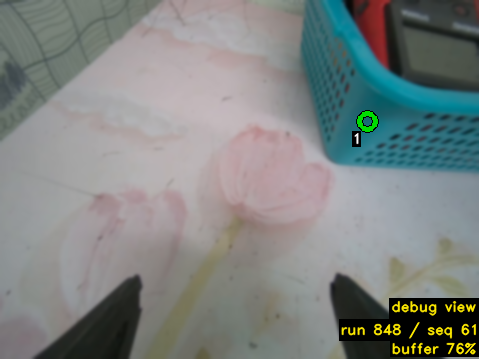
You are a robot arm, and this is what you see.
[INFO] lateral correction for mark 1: right
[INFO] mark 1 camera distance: 14.2 centimeters
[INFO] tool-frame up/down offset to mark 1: up by 5.6 centimeters
